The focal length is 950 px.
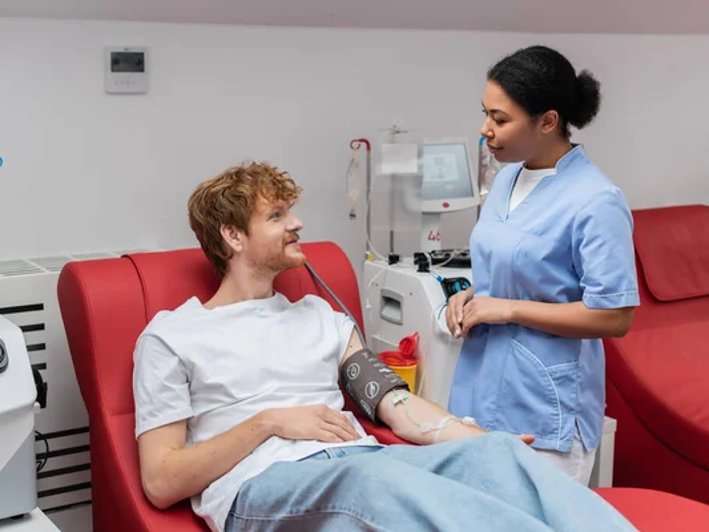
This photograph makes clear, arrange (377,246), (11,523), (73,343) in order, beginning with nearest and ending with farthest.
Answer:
(11,523), (73,343), (377,246)

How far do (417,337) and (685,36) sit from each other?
1811 mm

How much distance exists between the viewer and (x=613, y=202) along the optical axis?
1.85 m

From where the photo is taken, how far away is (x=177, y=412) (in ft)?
5.89

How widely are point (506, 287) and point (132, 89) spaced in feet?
3.69

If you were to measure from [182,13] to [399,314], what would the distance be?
3.20ft

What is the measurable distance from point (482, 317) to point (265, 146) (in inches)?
40.2

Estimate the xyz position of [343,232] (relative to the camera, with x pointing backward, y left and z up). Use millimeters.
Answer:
(-2880, 32, 103)

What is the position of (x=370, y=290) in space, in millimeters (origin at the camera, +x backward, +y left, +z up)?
(-2625, -44, -68)

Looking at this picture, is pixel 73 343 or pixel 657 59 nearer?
pixel 73 343

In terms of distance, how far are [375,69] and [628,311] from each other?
4.16 feet

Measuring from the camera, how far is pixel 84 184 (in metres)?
2.45

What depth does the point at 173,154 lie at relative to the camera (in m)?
2.56

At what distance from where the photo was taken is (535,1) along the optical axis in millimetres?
3022

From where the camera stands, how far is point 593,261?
1.83 metres

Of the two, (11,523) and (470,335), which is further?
(470,335)

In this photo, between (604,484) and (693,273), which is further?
(693,273)

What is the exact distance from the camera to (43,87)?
2.35m

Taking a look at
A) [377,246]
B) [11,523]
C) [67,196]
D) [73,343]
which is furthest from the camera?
[377,246]

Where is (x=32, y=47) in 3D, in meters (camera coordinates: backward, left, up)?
(-2.32, 0.78, 0.53)

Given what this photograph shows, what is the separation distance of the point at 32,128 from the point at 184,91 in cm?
41

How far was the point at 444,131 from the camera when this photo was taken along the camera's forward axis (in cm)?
300

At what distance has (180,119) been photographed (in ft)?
8.36
